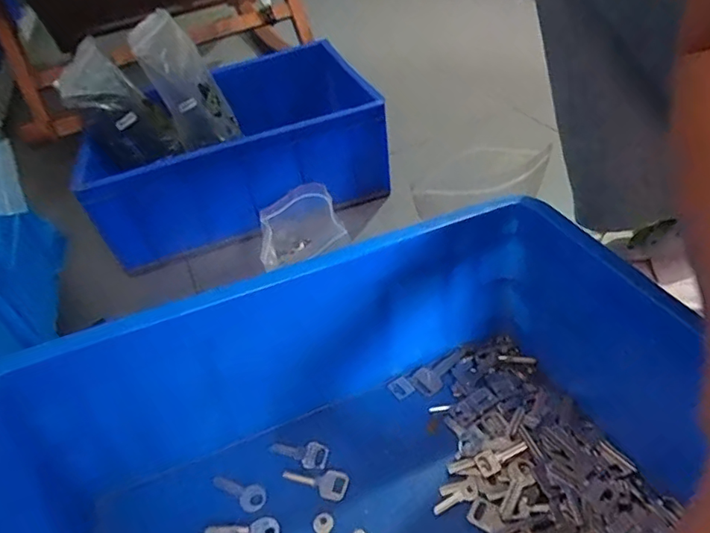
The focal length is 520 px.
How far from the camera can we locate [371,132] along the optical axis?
26.77 inches

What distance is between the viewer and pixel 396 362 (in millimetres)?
477

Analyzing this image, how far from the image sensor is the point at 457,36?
177.1cm

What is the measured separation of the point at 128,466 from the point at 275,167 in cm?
39.7

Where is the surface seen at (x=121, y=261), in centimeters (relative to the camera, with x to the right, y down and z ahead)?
(-30.5, -0.6, 67.8)

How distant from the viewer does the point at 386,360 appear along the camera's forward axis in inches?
18.54

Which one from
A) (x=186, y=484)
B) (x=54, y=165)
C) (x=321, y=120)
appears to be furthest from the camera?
(x=54, y=165)

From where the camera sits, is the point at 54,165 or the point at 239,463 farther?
the point at 54,165

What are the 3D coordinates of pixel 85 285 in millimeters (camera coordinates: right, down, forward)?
(-330, 23, 635)

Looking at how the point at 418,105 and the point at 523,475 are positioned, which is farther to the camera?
the point at 418,105

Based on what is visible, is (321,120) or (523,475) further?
(321,120)

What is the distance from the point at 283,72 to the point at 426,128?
112.5 centimetres

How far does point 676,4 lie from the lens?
33.4 centimetres

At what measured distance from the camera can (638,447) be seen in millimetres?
405

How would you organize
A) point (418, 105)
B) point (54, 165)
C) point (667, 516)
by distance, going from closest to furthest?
1. point (667, 516)
2. point (54, 165)
3. point (418, 105)

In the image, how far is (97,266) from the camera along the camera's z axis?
655 millimetres

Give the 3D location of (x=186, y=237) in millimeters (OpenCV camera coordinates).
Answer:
(-223, -38, 686)

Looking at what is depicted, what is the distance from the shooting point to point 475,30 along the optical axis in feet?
5.91

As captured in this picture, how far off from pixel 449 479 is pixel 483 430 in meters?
0.05

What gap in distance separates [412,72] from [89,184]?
1.36 meters

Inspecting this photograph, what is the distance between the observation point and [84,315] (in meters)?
0.62

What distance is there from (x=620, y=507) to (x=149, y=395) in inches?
13.85

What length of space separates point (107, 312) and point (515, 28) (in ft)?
5.75
